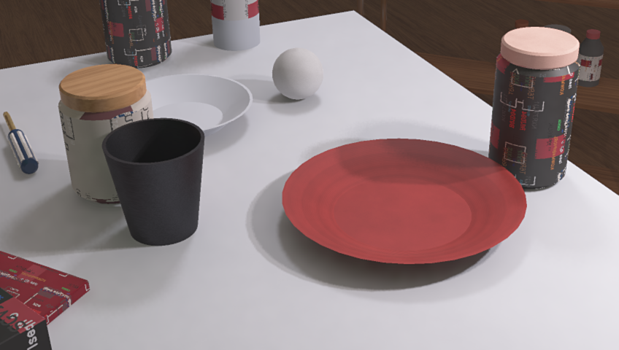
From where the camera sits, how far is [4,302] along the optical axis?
618mm

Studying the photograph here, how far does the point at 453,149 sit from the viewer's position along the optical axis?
860 millimetres

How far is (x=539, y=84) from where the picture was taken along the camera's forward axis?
0.78 meters

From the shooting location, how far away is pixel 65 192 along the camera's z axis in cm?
84.7

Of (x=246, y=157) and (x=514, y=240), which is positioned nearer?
(x=514, y=240)

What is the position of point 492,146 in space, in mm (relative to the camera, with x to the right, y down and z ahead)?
(168, -26, 838)

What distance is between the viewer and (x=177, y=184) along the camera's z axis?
0.73 m

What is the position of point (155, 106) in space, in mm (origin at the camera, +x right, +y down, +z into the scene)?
(-168, -74, 994)

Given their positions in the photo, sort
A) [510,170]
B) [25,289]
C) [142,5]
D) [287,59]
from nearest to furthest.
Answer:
[25,289], [510,170], [287,59], [142,5]

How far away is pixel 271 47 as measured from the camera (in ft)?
3.78

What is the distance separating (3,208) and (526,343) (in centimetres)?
47.5

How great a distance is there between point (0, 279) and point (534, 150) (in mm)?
463

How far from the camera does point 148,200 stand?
73.6cm

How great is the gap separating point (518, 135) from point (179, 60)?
47.9 centimetres

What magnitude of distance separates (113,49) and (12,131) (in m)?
0.21

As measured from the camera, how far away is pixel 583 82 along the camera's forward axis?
82.72 inches

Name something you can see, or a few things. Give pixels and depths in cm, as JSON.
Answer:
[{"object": "screwdriver", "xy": [21, 147], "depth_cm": 89.1}]

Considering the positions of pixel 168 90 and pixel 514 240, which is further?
pixel 168 90
